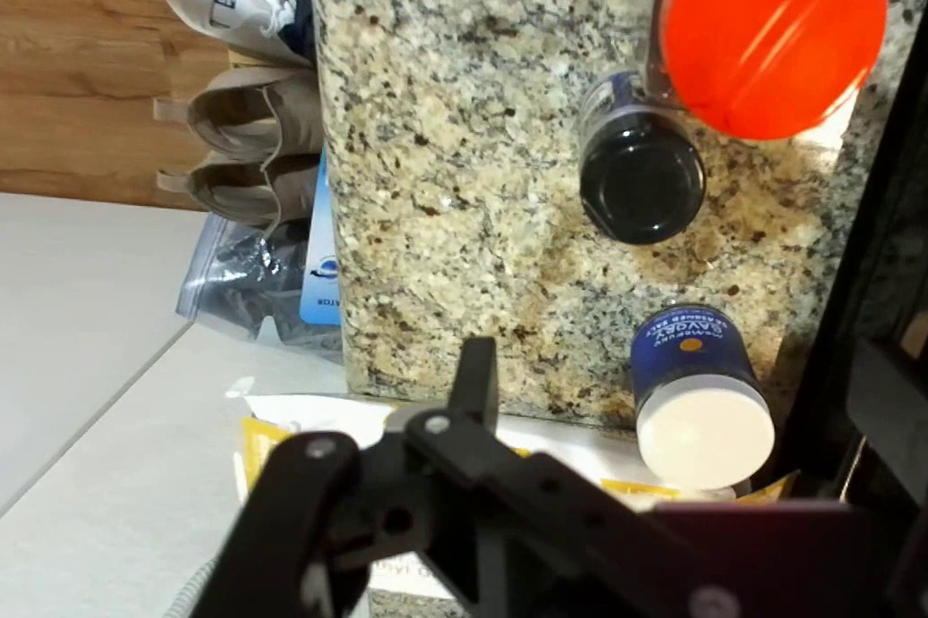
(1) The blue jar: how long in inches?
Solution: approx. 3.8in
(2) How broad is the blue jar in inches?
Solution: approx. 2.3in
